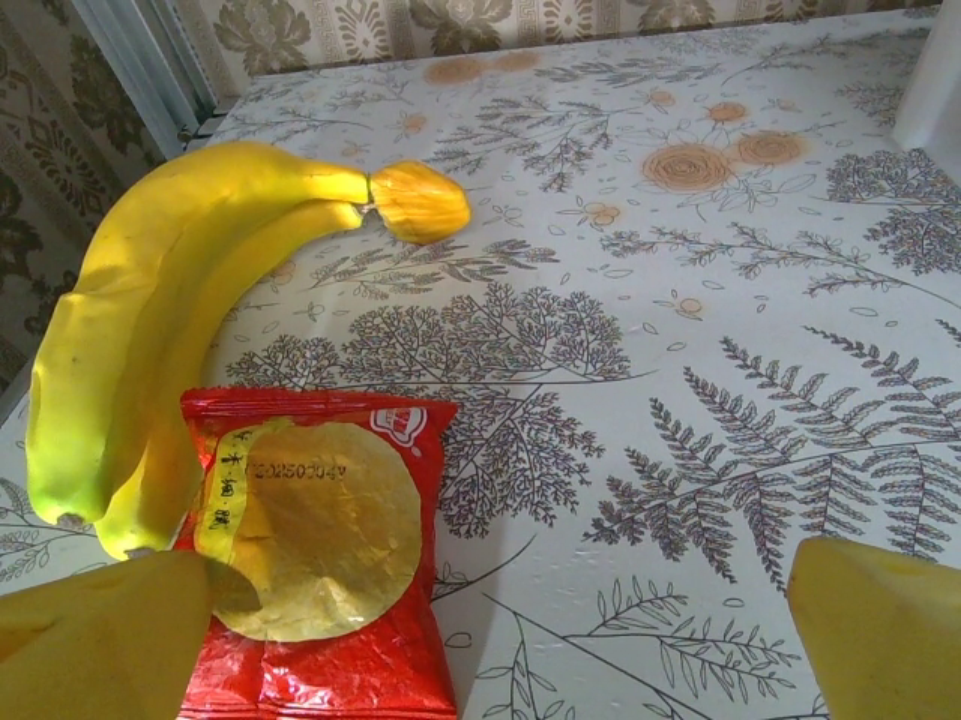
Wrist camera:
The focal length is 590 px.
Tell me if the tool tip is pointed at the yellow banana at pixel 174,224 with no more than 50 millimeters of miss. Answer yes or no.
no
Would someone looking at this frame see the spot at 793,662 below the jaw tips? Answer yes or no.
yes
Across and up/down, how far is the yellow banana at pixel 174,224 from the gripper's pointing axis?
106 millimeters left, then 28 millimeters up
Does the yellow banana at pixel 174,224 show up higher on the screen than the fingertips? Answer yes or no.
yes
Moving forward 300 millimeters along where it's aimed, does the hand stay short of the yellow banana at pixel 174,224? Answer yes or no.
no
